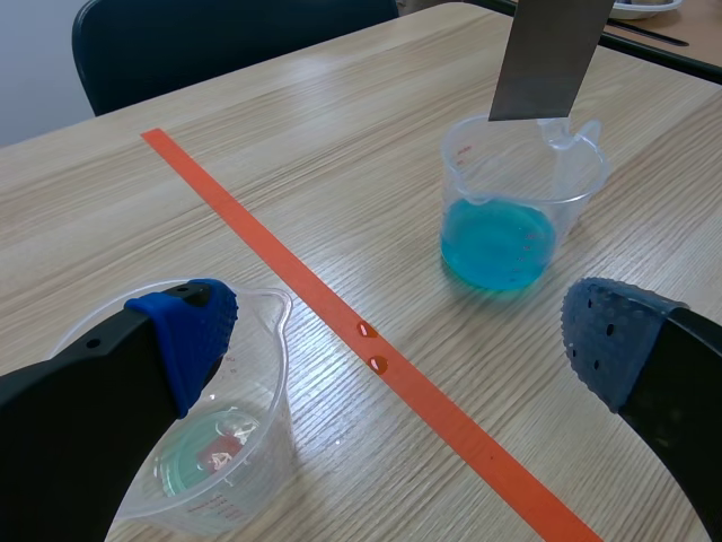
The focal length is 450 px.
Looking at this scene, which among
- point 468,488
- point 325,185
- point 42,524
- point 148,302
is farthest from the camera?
point 325,185

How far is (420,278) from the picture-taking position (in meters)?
0.31

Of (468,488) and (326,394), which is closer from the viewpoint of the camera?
(468,488)

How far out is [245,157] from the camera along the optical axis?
15.98 inches

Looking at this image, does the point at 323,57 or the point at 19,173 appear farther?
the point at 323,57

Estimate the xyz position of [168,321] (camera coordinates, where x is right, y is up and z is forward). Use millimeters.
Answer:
(-39, -8, 87)

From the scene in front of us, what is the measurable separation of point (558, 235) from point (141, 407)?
0.24m

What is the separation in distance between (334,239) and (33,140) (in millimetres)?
327

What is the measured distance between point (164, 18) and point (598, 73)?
507 millimetres

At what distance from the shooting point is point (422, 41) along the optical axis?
0.59 meters

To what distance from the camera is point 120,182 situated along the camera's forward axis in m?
0.38

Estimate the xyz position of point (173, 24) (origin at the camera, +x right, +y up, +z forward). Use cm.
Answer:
(-21.9, 29.2, 50.0)

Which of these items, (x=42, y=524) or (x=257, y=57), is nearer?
(x=42, y=524)

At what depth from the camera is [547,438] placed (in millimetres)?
232

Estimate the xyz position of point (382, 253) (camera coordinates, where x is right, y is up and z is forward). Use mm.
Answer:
(13, 19, 323)

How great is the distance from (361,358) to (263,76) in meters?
0.40

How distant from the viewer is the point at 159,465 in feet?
0.72

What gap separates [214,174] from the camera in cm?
38.8

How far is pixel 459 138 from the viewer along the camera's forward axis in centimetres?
28.4

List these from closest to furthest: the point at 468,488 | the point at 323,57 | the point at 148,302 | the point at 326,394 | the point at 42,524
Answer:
the point at 42,524, the point at 148,302, the point at 468,488, the point at 326,394, the point at 323,57

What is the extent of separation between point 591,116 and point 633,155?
7.4 centimetres

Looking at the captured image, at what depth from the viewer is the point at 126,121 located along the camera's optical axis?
0.45m

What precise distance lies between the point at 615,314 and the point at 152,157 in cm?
41.7
